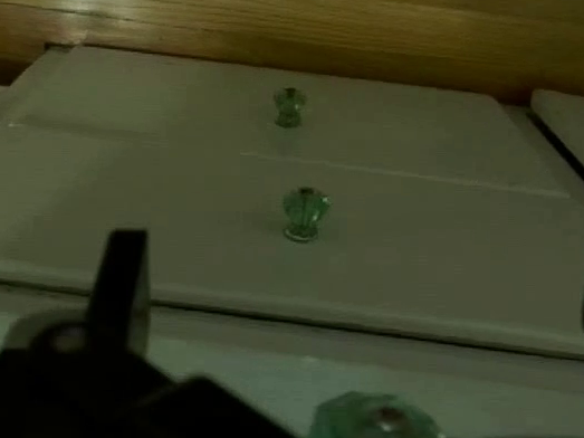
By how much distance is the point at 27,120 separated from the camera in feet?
2.106

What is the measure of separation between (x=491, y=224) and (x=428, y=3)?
0.379 m

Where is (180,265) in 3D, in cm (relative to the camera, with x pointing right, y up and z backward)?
(-6.5, -2.6, -46.8)

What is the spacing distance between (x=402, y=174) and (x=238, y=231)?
0.187 metres

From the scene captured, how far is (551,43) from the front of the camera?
91.0cm

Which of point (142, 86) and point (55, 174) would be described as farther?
point (142, 86)

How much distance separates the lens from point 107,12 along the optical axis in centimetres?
87.8

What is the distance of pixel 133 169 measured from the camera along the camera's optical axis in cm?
58.2

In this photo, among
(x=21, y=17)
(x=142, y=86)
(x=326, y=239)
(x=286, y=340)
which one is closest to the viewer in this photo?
(x=286, y=340)

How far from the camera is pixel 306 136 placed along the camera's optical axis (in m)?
0.697

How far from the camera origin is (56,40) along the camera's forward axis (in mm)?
889

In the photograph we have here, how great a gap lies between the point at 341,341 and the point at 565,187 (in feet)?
1.086

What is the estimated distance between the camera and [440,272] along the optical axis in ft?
1.686

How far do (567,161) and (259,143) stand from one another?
1.006ft

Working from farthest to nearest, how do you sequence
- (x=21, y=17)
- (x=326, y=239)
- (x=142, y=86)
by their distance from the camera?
(x=21, y=17), (x=142, y=86), (x=326, y=239)

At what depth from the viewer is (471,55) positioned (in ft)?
2.998

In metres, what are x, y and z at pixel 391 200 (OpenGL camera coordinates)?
(0.070, 0.014, -0.599)

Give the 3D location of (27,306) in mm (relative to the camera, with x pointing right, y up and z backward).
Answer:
(-139, -46, -422)

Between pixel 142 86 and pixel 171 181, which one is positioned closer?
pixel 171 181

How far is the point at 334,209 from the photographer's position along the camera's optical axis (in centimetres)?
57.1

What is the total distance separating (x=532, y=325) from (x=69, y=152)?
33.5 centimetres

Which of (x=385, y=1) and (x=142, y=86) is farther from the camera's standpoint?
(x=385, y=1)

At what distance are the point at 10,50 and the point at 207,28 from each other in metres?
0.225
